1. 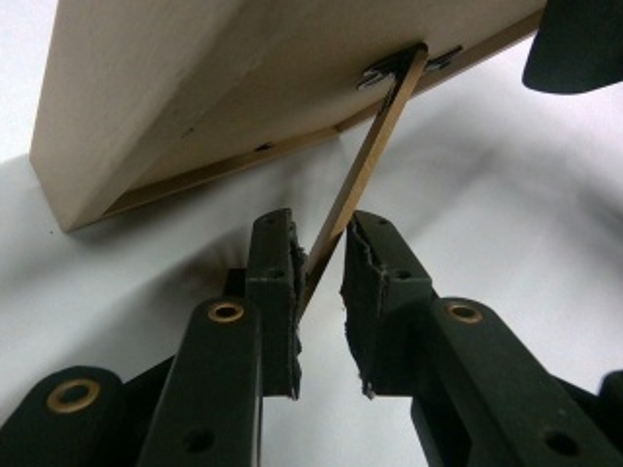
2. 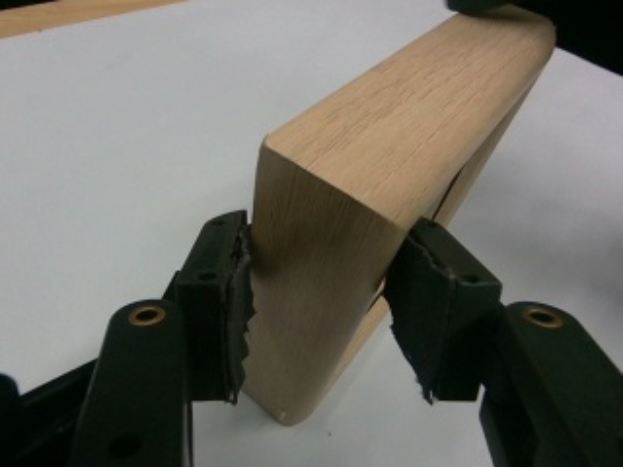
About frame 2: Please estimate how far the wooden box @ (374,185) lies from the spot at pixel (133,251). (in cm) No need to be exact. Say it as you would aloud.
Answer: Sixteen centimetres.
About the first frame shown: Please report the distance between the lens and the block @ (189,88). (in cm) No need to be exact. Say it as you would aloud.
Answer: Five centimetres.
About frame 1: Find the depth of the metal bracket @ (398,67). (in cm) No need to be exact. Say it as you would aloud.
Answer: Nine centimetres.
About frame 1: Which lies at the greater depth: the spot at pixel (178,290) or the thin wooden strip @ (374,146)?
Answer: The spot at pixel (178,290).
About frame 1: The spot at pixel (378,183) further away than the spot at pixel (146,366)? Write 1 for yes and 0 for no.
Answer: 1
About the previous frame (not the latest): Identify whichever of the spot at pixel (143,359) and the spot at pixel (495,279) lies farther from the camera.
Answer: The spot at pixel (495,279).
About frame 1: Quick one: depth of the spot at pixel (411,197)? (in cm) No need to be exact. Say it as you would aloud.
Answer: Nineteen centimetres.
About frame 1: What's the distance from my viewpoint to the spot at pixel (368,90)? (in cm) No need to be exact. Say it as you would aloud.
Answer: Twelve centimetres.
